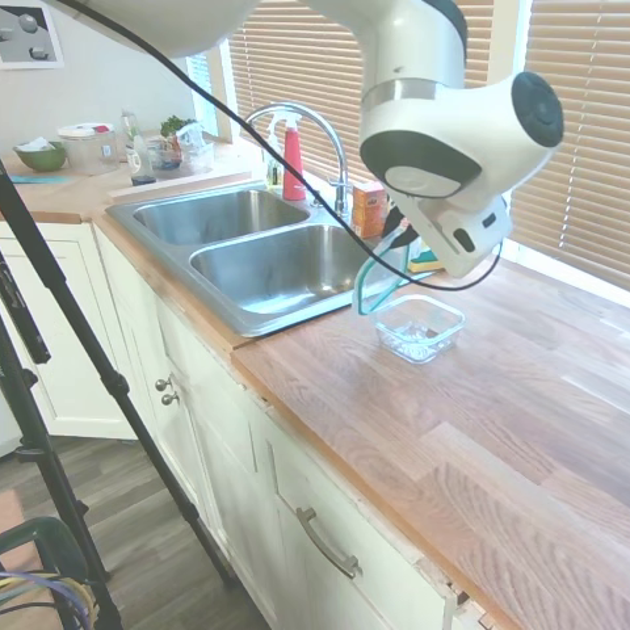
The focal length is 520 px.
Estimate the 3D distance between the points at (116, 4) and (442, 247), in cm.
42.4
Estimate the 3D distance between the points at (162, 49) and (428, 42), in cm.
22.6
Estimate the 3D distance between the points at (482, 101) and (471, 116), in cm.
1.4
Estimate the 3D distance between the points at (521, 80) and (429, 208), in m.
0.17
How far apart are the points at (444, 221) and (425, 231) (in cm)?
7.5
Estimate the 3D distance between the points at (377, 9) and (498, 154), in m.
0.16
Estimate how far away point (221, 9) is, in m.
0.31
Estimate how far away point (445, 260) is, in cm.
65.2
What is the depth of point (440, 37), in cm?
45.4
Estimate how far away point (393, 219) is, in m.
0.70
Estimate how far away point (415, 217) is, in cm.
64.5
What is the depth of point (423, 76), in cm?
44.0
